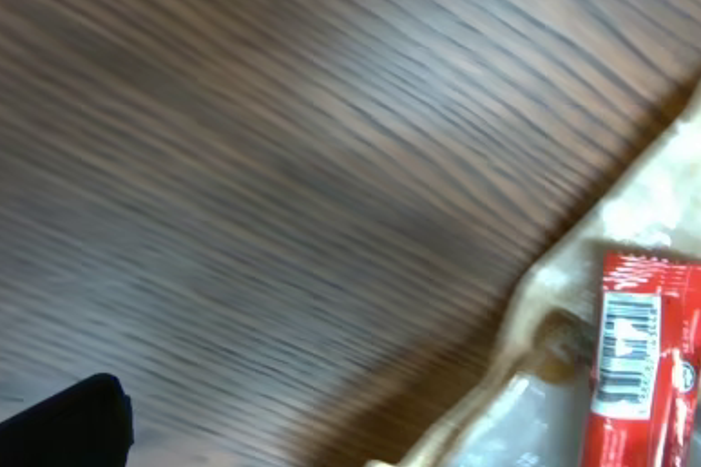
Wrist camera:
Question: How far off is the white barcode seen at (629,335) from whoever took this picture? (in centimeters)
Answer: Approximately 15.0 centimeters

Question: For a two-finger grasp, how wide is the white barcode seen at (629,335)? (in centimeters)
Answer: Approximately 1.6 centimeters

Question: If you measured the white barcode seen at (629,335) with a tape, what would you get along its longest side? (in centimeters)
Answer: Approximately 3.2 centimeters

